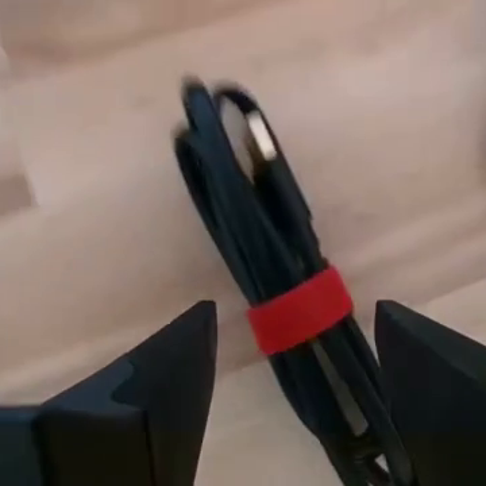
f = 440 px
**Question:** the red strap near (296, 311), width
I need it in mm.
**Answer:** Around 15 millimeters

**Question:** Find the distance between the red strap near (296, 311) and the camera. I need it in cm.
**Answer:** Around 11.9 centimeters

